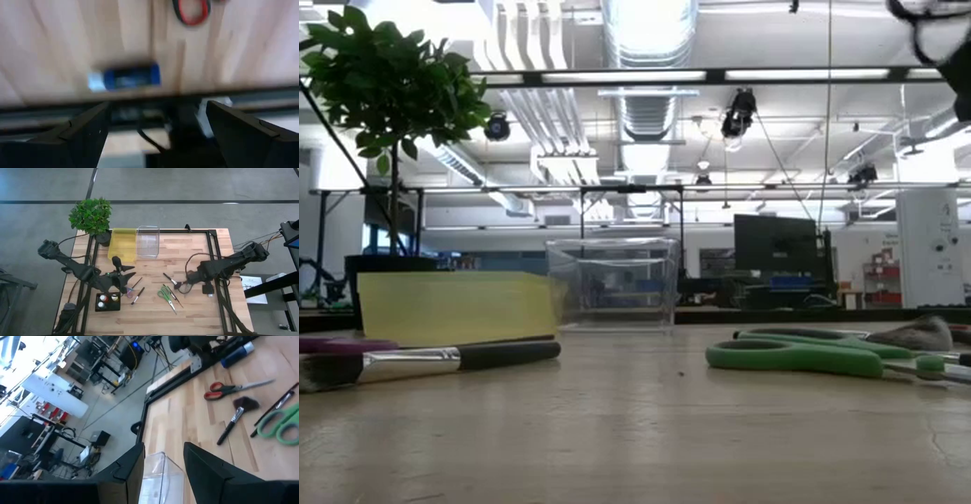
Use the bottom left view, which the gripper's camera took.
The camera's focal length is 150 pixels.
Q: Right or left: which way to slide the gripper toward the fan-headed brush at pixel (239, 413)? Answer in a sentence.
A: For alignment with the fan-headed brush at pixel (239, 413), the direction of travel is right.
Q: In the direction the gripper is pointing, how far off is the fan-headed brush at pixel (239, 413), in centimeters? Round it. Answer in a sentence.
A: Along the gripper's pointing direction, the fan-headed brush at pixel (239, 413) lies ahead of the fingertips by 28 centimeters.
